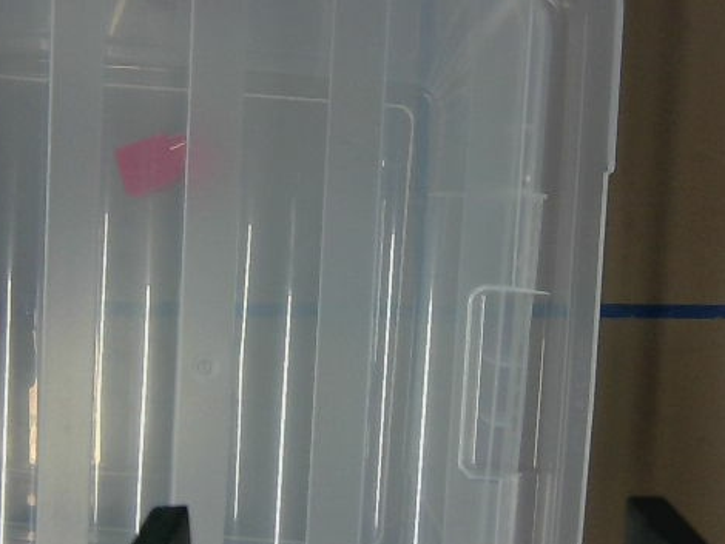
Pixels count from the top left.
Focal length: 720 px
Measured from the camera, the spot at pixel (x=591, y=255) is 30.6 cm away.
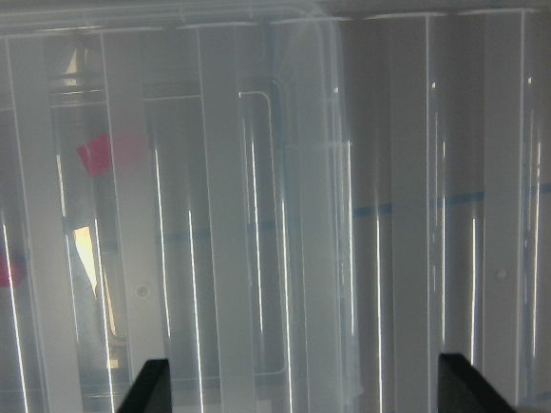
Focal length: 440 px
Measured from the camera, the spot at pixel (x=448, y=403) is 13.8 cm away.
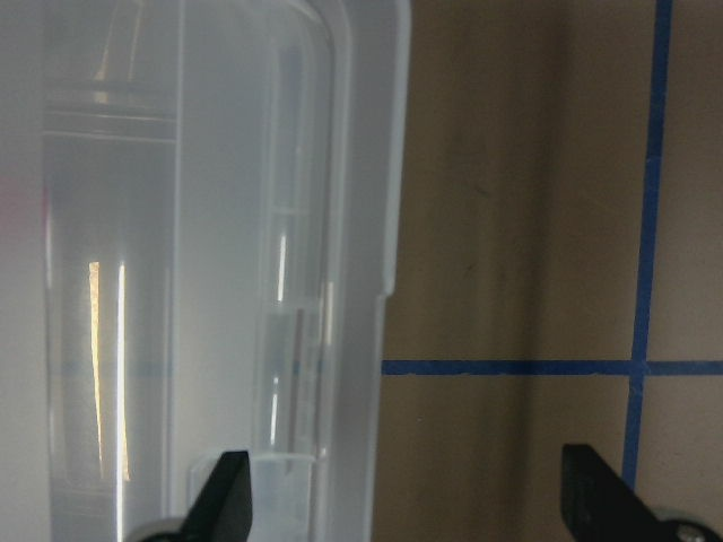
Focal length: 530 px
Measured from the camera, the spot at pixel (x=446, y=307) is 33.9 cm away.
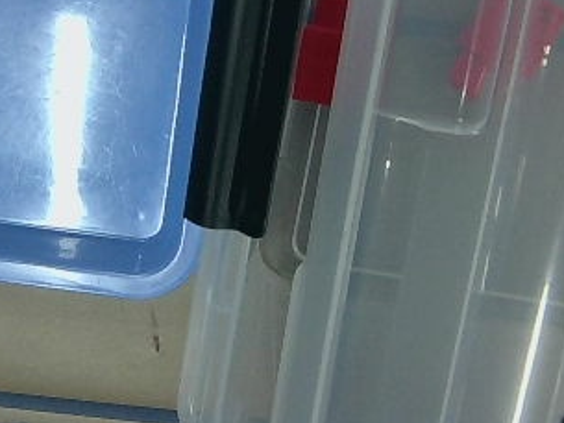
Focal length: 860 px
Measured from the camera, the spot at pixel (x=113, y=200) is 46.7 cm away.
